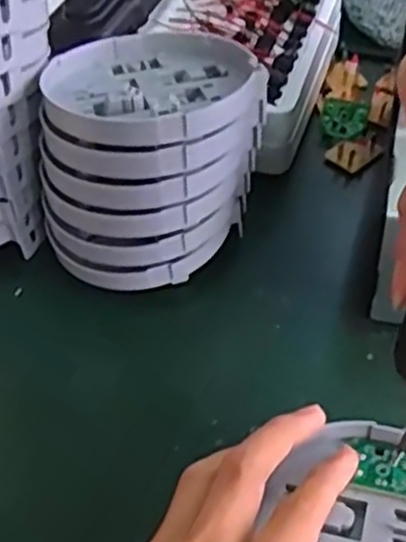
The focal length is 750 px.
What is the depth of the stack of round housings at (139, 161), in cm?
40.1
